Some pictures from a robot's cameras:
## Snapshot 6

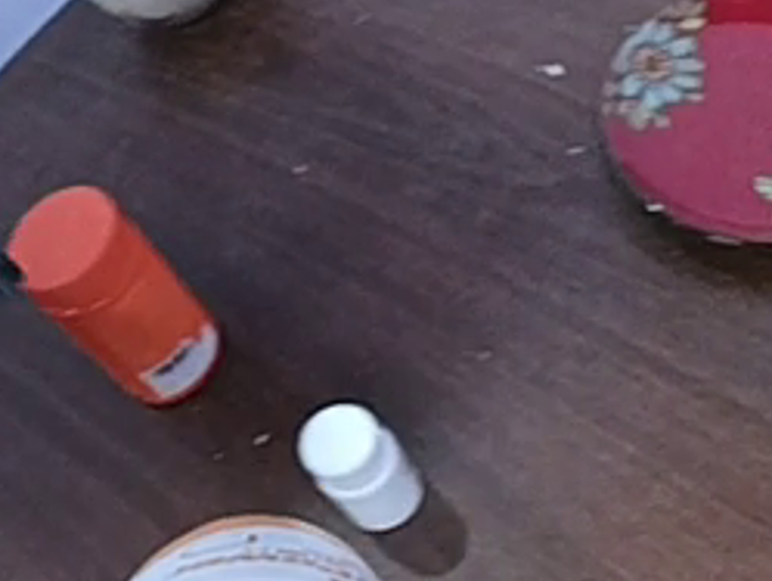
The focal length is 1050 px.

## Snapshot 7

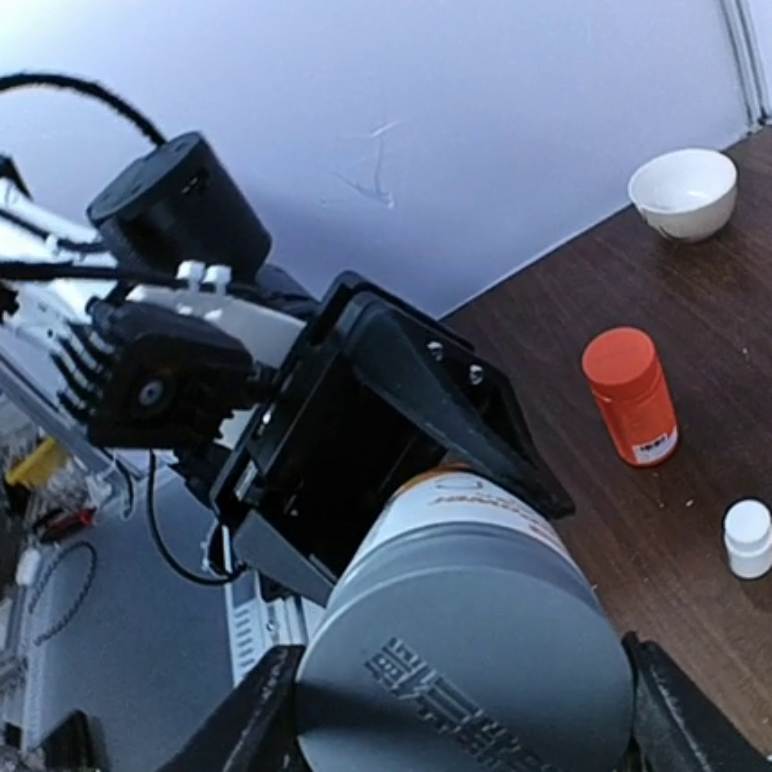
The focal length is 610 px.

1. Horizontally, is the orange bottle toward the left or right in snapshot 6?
Left
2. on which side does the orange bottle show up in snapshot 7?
Right
